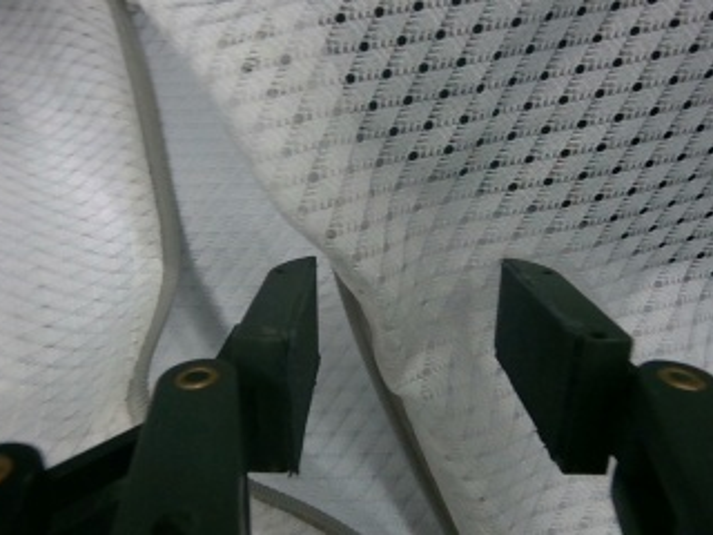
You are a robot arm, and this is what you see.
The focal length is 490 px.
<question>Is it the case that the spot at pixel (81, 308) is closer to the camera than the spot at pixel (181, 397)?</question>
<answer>no</answer>
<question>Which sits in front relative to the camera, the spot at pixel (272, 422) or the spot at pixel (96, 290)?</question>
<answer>spot at pixel (272, 422)</answer>
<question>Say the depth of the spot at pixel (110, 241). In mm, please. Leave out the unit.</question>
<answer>177</answer>
